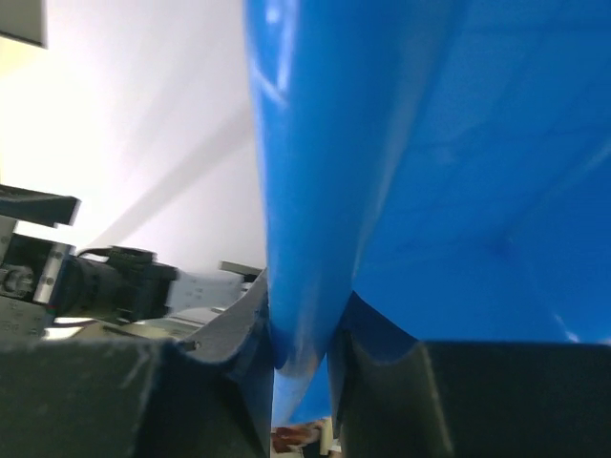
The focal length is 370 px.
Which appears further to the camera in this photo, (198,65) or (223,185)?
(223,185)

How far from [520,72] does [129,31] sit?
2.580 feet

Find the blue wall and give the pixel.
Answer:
(430, 143)

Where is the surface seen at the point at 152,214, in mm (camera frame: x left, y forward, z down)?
(368, 881, -41)

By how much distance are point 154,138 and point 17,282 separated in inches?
23.11

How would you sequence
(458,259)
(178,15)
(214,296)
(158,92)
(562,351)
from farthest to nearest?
(158,92), (178,15), (214,296), (458,259), (562,351)

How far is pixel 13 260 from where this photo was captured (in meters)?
0.287

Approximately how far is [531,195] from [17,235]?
1.273ft

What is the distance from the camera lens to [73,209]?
27.8 centimetres

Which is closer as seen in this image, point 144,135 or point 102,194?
point 144,135

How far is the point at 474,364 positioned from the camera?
0.033 m

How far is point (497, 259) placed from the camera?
30.7 cm

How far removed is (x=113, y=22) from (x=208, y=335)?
859 millimetres

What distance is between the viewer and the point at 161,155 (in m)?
0.819

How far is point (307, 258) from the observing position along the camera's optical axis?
2.78 inches

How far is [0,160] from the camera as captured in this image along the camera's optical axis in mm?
901

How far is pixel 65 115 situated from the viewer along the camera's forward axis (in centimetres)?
82.5

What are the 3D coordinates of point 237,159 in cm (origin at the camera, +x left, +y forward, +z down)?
(15.0, 79.7, -15.4)
